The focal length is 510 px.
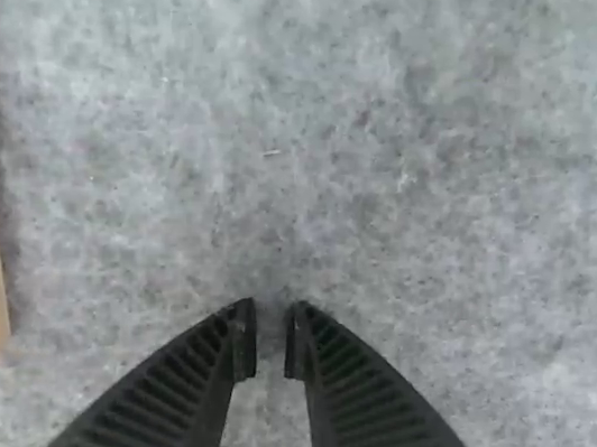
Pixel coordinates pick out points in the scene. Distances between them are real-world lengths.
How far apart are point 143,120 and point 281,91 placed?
3.1 cm

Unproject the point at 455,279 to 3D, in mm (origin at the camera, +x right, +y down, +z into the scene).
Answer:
(38, 14, 125)

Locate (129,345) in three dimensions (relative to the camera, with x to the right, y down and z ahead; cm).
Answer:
(-4.1, 3.0, 12.3)

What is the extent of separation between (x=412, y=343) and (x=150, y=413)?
0.07 m

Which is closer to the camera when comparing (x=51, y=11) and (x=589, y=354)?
(x=51, y=11)

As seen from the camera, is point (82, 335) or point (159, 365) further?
point (82, 335)

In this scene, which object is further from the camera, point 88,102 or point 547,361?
point 547,361

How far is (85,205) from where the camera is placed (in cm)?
11.4

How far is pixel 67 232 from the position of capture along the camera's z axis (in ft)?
0.38

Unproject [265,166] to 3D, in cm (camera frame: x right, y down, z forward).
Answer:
(-0.7, -1.3, 11.5)

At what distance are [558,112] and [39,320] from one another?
0.13 meters

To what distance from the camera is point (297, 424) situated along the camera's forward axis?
0.13 m

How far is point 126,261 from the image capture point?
0.386ft

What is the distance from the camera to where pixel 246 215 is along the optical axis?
11.7 cm

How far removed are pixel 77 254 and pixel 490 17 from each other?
10.6 centimetres

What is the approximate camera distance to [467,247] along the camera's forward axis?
0.406ft

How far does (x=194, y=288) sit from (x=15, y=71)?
62 millimetres

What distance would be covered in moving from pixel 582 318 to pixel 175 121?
10.9 cm

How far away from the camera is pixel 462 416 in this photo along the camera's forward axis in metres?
0.14

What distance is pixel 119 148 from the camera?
112mm

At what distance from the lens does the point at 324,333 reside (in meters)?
0.11
